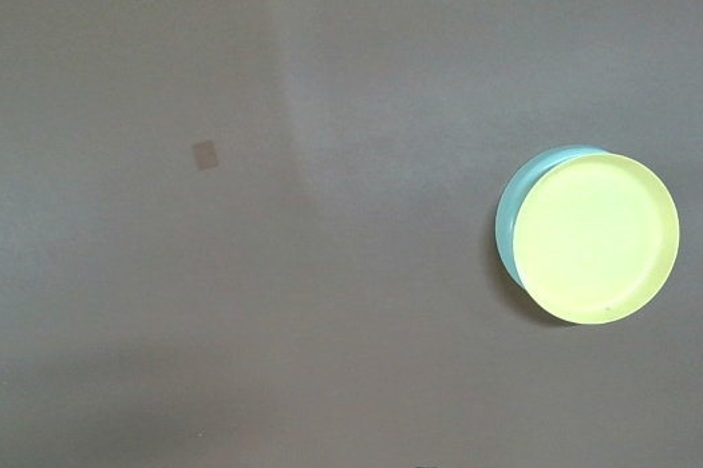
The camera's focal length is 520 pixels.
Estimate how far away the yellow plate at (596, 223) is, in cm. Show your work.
Physical size ≈ 18.6 cm
Edge pixels: (595, 154), (595, 322)
Apparent size = 322 - 154 = 168 px
Distance from the camera = focal length * physical size / apparent size = 520 * 18.6 / 168 = 57.6 cm
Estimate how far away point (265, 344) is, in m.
0.59
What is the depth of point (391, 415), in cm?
60.6
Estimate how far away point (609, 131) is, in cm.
58.2
